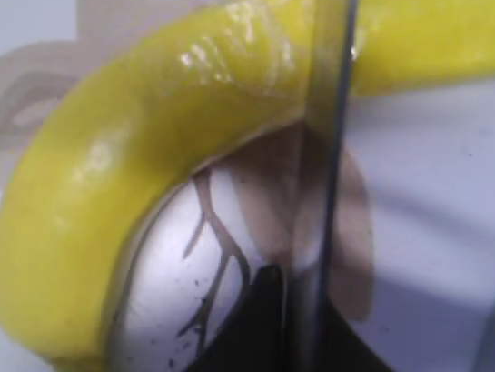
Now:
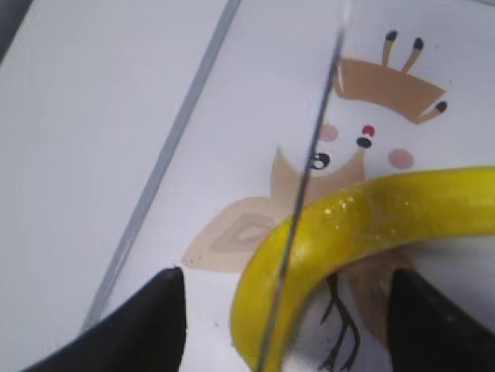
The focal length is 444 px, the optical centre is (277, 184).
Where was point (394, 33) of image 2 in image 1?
out of view
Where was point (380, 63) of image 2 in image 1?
out of view
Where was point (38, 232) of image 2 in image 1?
out of view
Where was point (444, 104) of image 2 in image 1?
out of view
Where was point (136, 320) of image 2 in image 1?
on the gripper
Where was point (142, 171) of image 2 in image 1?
out of view
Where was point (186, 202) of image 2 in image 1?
out of view
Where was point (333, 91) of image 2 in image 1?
out of view
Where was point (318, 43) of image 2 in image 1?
out of view
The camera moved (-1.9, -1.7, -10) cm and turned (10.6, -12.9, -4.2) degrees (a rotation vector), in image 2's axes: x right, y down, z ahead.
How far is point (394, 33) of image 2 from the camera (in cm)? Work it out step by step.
Same point in image 1: out of view, so can't triangulate
Depth ~ 24.4 cm
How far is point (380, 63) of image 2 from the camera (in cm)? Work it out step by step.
Same point in image 1: out of view, so can't triangulate
Depth ~ 24.3 cm
